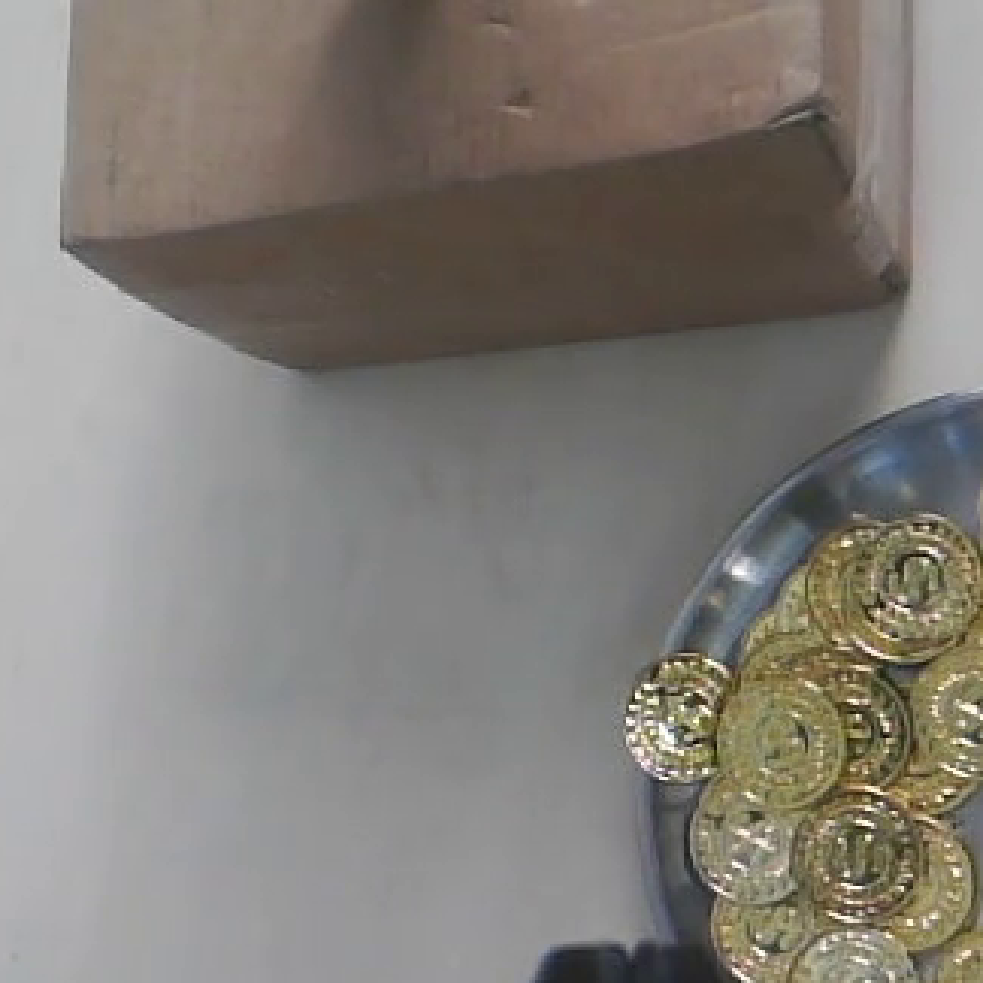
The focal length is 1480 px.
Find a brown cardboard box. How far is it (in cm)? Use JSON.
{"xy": [322, 179], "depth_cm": 34.2}
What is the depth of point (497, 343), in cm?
43.3
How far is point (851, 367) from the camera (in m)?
0.400
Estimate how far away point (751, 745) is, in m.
0.384
